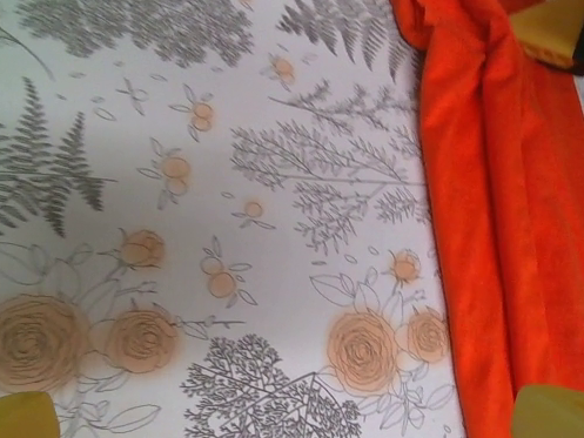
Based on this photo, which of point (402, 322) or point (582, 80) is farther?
point (582, 80)

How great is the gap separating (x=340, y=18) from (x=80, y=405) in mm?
268

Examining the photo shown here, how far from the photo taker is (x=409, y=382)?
0.23 m

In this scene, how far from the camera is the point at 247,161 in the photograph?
0.24m

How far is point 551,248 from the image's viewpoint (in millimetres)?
283

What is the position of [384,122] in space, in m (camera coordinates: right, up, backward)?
(0.057, 0.059, -0.286)

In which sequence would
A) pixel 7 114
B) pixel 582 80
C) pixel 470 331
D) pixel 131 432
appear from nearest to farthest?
pixel 131 432, pixel 7 114, pixel 470 331, pixel 582 80

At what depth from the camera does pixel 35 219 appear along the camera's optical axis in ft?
0.61

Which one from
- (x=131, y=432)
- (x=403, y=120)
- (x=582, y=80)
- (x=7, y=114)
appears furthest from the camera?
(x=582, y=80)

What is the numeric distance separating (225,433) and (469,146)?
225 millimetres

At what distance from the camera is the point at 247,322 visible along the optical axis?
206 mm

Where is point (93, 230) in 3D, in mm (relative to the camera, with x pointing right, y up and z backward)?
(-86, -5, -194)

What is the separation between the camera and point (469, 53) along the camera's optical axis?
0.31m

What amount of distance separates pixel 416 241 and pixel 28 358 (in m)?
0.20

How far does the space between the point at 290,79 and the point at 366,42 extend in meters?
0.07

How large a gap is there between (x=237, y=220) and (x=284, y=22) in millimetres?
136

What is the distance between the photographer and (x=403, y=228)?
26.2 centimetres

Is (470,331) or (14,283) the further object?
(470,331)

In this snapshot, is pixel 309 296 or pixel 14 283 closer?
pixel 14 283

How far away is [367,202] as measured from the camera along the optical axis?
25.9 cm

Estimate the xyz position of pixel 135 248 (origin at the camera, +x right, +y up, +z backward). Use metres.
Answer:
(-0.069, -0.013, -0.199)

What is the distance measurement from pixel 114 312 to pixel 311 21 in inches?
8.39

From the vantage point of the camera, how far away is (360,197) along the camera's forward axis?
25.8cm
